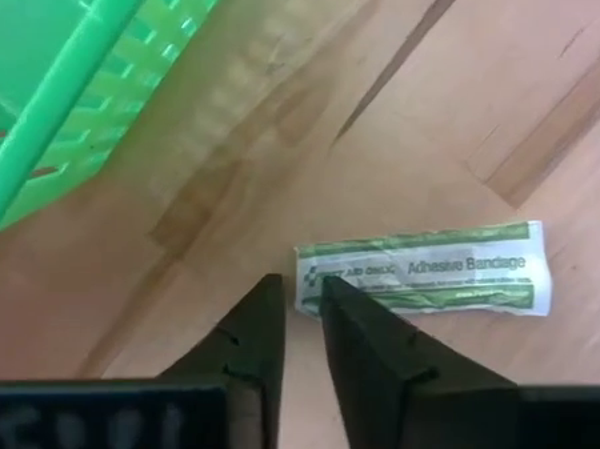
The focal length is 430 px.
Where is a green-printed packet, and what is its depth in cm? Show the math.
Location: (455, 269)
Edge pixels: (298, 268), (547, 268)
Span in the image = 547 − 298 = 249 px
Real span ≈ 5.9 cm
Distance = focal length × real span / span in the image = 430 × 5.9 / 249 = 10.2 cm
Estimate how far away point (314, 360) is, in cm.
11.2
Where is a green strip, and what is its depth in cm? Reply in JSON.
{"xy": [508, 232], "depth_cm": 10.3}
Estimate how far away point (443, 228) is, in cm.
10.5
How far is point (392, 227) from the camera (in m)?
0.106
